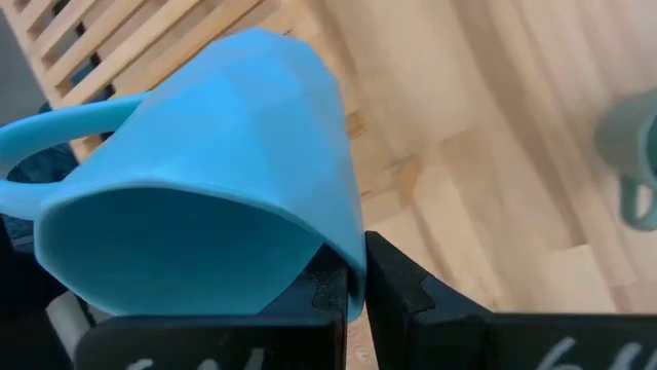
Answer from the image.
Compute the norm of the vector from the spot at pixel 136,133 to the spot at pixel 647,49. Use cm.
40.1cm

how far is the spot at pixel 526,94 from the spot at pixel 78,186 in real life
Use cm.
36.6cm

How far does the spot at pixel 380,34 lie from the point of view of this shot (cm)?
35.6cm

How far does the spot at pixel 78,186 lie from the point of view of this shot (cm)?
6.9cm

